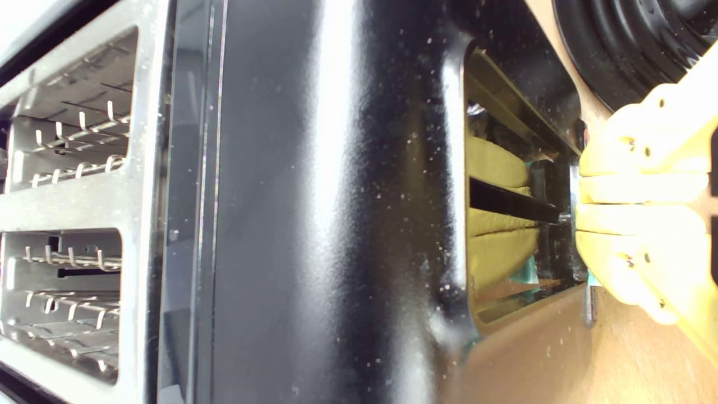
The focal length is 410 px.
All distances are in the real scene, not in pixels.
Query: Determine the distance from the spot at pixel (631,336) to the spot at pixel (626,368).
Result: Approximately 2.0 centimeters
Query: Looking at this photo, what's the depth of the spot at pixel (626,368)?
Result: Approximately 25.5 centimeters
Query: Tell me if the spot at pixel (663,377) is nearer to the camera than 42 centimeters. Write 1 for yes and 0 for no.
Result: 1
